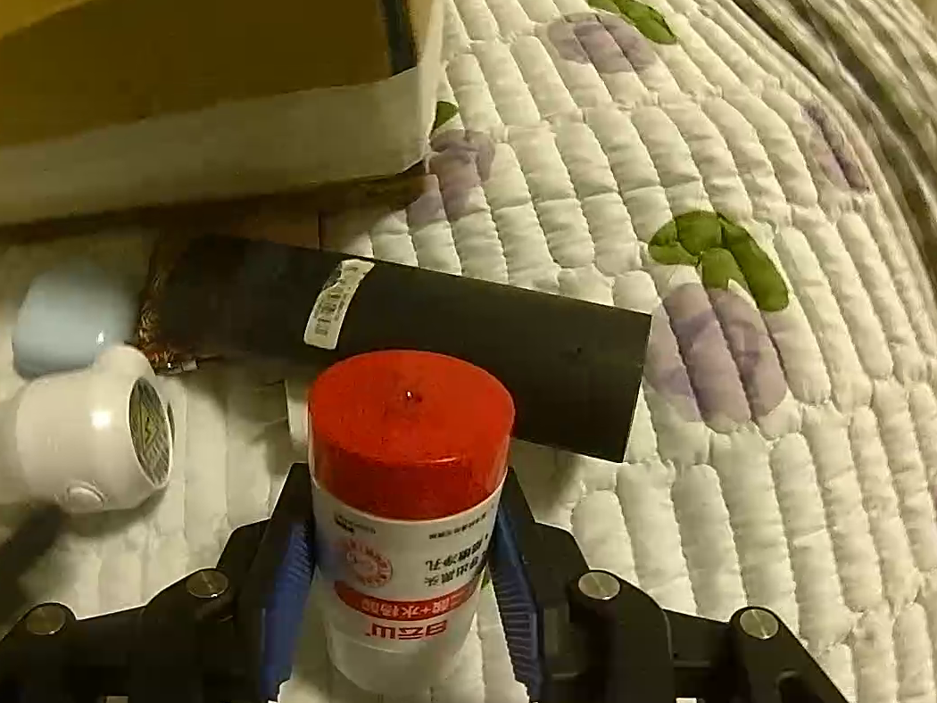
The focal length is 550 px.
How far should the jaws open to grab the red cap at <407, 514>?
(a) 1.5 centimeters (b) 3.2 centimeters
(b)
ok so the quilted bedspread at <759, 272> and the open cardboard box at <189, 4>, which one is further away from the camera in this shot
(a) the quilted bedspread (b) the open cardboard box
(a)
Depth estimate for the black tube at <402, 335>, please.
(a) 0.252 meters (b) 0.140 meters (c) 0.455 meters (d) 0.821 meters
(b)
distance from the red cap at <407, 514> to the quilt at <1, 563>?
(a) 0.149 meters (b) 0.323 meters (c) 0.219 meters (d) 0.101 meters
(d)
